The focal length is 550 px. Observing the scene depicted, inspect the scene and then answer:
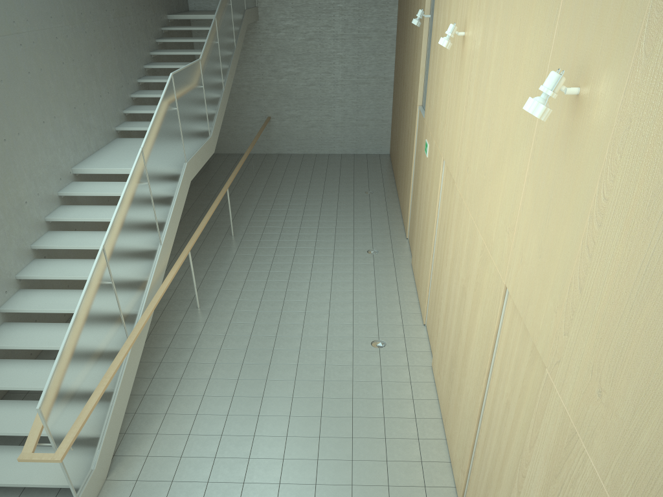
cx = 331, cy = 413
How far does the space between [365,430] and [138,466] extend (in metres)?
2.18

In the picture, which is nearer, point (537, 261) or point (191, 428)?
point (537, 261)

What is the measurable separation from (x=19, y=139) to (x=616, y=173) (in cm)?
654

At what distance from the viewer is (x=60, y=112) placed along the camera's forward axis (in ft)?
23.1

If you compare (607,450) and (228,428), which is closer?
(607,450)

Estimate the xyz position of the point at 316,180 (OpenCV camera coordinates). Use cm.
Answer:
(-33, -519, 1229)

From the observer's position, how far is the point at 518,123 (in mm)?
3189

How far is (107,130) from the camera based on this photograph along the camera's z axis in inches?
331

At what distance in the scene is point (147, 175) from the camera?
5.90 metres

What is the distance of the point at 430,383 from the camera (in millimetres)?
6115

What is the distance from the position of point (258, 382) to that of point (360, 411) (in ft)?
4.10

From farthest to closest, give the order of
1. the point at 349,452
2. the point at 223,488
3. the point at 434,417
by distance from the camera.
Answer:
the point at 434,417 > the point at 349,452 > the point at 223,488

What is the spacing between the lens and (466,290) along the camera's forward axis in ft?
14.9

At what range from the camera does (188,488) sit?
487 centimetres

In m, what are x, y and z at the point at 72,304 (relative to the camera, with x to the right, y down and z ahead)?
(-2.79, -1.17, 5.92)

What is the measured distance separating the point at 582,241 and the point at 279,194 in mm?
10235

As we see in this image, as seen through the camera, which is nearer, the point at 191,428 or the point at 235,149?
the point at 191,428

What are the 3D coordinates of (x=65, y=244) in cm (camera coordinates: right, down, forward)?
(-311, -197, 643)

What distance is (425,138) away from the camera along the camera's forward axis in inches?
288

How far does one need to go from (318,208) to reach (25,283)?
6102 mm

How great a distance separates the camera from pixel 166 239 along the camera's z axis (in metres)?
6.47

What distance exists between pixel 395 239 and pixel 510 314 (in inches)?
259

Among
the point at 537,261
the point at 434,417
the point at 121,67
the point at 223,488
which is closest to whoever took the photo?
the point at 537,261
